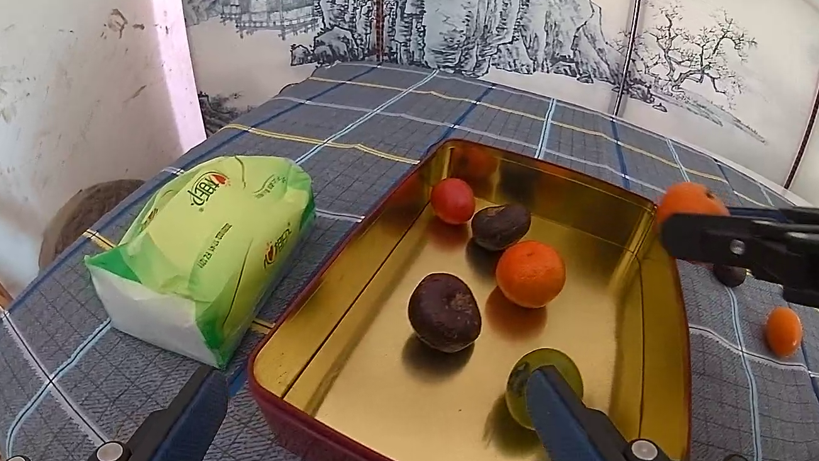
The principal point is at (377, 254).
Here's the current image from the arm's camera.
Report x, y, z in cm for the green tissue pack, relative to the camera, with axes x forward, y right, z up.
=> (17.8, -8.5, 0.6)
